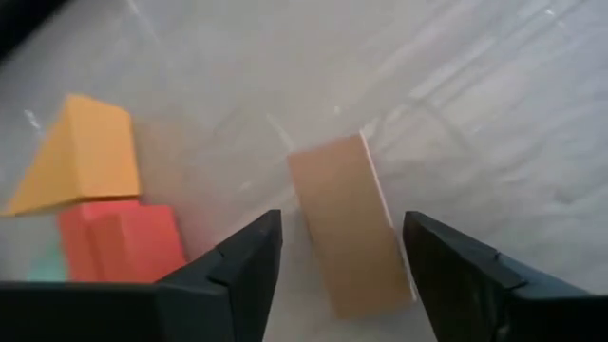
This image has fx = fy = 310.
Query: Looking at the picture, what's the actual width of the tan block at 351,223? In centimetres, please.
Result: 3 cm or so.
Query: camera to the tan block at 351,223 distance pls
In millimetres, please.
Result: Depth: 113 mm.
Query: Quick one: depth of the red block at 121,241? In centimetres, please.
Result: Roughly 11 cm.
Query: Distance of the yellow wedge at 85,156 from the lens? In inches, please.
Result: The yellow wedge at 85,156 sits about 5 in away.
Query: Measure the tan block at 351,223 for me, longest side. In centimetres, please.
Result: Roughly 6 cm.
